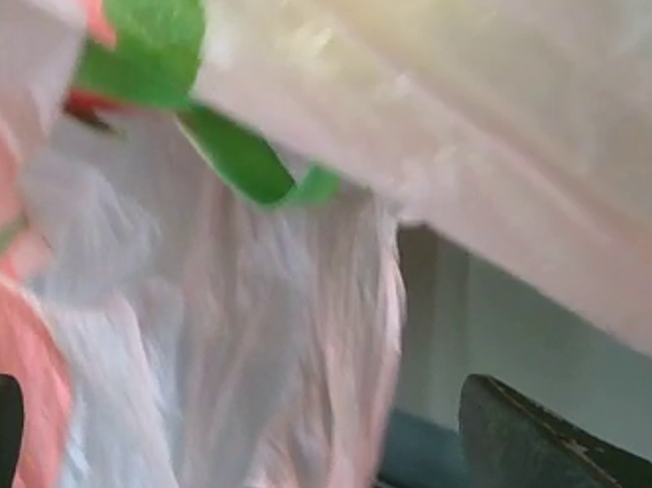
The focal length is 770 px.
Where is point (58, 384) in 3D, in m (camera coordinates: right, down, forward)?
(-0.071, 0.037, 0.197)

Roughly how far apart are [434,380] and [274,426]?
0.182 ft

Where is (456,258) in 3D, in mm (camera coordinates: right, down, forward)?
(39, 5, 237)

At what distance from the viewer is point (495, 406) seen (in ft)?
0.43

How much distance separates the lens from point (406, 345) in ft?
0.83

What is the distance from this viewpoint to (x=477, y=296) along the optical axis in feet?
0.76

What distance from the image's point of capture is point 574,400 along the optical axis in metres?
0.21

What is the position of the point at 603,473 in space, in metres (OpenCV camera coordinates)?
(0.035, 0.029, 0.098)

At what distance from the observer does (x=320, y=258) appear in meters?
0.25

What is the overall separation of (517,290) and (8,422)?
5.65 inches

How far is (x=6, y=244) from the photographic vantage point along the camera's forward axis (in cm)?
18.3

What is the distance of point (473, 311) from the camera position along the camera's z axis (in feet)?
0.77

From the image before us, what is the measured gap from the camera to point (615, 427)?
20.6 cm

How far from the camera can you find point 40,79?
0.18m
